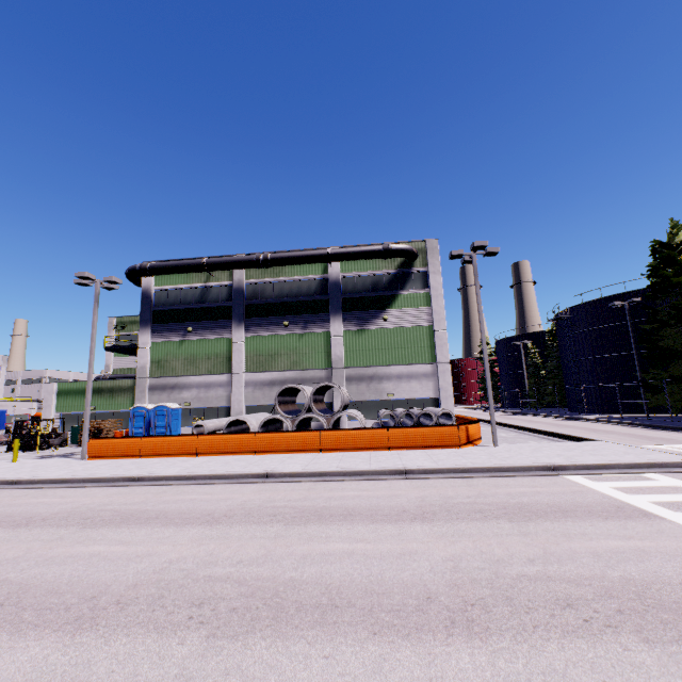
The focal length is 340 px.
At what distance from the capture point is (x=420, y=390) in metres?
25.8

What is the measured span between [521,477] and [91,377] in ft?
69.0

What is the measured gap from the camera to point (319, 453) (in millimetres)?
16562

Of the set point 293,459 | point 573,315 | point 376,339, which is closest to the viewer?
point 293,459

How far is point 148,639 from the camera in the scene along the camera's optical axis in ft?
13.6

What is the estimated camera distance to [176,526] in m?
8.02

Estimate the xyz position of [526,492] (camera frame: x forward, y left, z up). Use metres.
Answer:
(9.52, -5.19, -4.24)

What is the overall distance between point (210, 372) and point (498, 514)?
24.2 meters

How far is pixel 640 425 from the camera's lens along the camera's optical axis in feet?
78.5

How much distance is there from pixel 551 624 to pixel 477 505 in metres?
4.66

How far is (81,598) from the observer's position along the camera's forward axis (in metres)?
5.14

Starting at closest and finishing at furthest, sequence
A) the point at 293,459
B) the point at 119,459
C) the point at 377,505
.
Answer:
the point at 377,505 → the point at 293,459 → the point at 119,459

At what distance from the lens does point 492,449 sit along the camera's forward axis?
51.1ft

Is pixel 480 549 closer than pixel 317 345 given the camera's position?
Yes

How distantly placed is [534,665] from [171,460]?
16424mm

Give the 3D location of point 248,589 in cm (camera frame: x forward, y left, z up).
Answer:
(517, 140, -377)

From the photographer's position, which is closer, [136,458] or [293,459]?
[293,459]

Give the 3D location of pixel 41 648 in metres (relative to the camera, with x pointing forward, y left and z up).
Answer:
(4.08, 3.59, -3.68)

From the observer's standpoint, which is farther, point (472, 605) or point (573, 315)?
point (573, 315)

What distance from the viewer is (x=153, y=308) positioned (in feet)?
94.5

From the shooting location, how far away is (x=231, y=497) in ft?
34.1

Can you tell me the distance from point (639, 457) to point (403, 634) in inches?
512

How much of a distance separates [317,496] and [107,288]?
1849 centimetres
